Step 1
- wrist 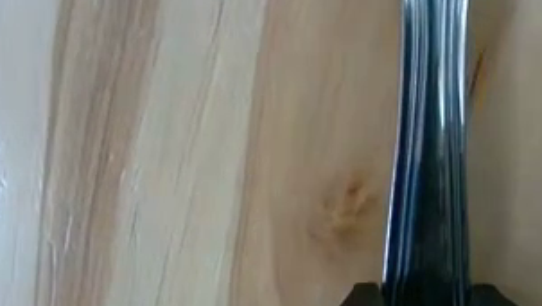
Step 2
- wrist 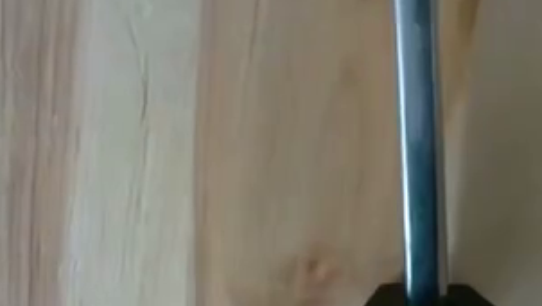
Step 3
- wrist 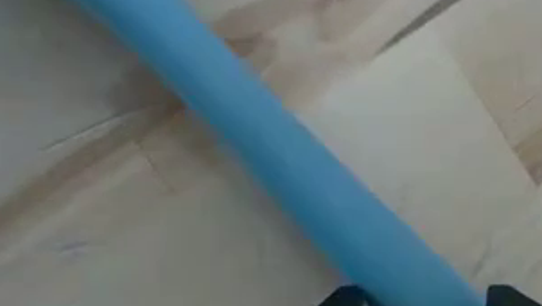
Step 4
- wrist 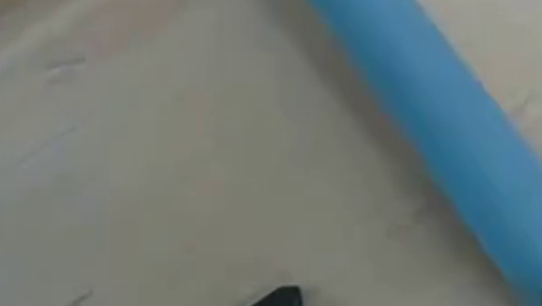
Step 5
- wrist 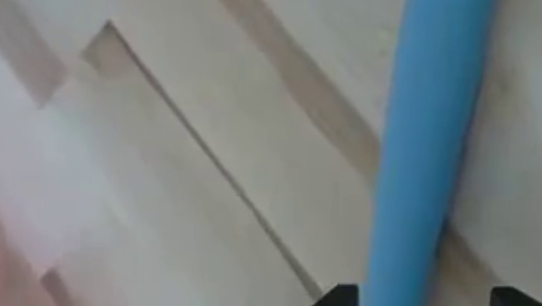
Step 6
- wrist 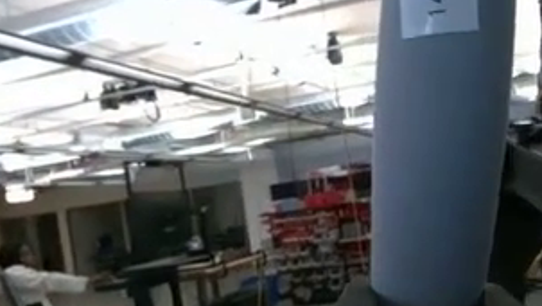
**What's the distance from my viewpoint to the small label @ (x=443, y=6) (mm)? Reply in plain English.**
The small label @ (x=443, y=6) lies at roughly 82 mm from the camera.

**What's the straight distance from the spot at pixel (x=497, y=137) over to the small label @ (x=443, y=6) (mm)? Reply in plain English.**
The real-world distance between the spot at pixel (x=497, y=137) and the small label @ (x=443, y=6) is approximately 21 mm.

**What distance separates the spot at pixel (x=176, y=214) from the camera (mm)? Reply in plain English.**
The spot at pixel (x=176, y=214) sits 4666 mm from the camera.

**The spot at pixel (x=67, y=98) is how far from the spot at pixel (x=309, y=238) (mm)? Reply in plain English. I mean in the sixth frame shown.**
The distance separating the spot at pixel (x=309, y=238) and the spot at pixel (x=67, y=98) is roughly 2462 mm.

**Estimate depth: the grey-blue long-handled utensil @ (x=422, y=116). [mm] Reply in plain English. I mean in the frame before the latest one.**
The camera's distance to the grey-blue long-handled utensil @ (x=422, y=116) comes out to 145 mm.

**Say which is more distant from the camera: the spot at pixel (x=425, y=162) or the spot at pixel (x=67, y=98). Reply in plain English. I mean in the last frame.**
Of the spot at pixel (x=425, y=162) and the spot at pixel (x=67, y=98), the camera is farther from the spot at pixel (x=67, y=98).

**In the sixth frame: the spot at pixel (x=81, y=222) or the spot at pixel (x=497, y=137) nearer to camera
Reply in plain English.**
Between the spot at pixel (x=81, y=222) and the spot at pixel (x=497, y=137), the one more in the foreground is the spot at pixel (x=497, y=137).

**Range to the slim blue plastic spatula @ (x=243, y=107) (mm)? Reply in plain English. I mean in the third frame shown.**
The range from the camera to the slim blue plastic spatula @ (x=243, y=107) is 101 mm.

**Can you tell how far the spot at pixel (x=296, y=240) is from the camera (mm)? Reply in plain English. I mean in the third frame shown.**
Seen from the camera, the spot at pixel (x=296, y=240) lies at a depth of 107 mm.

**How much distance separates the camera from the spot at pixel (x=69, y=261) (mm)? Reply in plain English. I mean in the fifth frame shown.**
From where the picture was taken, the spot at pixel (x=69, y=261) is about 219 mm away.

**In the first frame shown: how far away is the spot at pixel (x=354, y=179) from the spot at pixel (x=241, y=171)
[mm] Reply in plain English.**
The spot at pixel (x=354, y=179) lies at a distance from the spot at pixel (x=241, y=171) of about 21 mm.

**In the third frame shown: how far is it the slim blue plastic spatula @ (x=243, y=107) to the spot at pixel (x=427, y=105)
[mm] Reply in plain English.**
The straight-line distance between the slim blue plastic spatula @ (x=243, y=107) and the spot at pixel (x=427, y=105) is 38 mm.

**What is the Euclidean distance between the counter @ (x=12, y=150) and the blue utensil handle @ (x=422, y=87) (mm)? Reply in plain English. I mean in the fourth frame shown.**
The distance separating the counter @ (x=12, y=150) and the blue utensil handle @ (x=422, y=87) is roughly 51 mm.

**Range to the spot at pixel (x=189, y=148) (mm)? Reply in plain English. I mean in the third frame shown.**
The camera sees the spot at pixel (x=189, y=148) at a depth of 106 mm.

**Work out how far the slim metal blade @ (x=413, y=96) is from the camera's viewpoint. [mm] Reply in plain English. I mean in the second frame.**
The camera's distance to the slim metal blade @ (x=413, y=96) comes out to 81 mm.

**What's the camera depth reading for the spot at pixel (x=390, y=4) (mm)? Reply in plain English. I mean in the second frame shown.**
The distance between the lens and the spot at pixel (x=390, y=4) is 79 mm.

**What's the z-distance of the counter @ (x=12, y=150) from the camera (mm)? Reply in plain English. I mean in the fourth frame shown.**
Along the camera's viewing axis, the counter @ (x=12, y=150) is 75 mm out.

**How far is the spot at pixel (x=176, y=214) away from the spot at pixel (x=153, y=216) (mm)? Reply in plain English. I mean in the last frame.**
The spot at pixel (x=176, y=214) and the spot at pixel (x=153, y=216) sit about 171 mm from each other.

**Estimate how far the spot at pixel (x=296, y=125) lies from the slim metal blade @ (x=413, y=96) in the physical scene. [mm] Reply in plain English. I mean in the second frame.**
The distance separating the slim metal blade @ (x=413, y=96) and the spot at pixel (x=296, y=125) is roughly 18 mm.

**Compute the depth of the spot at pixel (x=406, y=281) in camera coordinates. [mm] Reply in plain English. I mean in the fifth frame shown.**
The picture puts the spot at pixel (x=406, y=281) at a depth of 145 mm.

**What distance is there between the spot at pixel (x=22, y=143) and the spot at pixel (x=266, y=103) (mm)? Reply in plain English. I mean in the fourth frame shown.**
As the crow flies, the spot at pixel (x=22, y=143) to the spot at pixel (x=266, y=103) is 29 mm.

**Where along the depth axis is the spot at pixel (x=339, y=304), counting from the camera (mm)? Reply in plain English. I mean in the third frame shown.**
The spot at pixel (x=339, y=304) is at a depth of 93 mm.

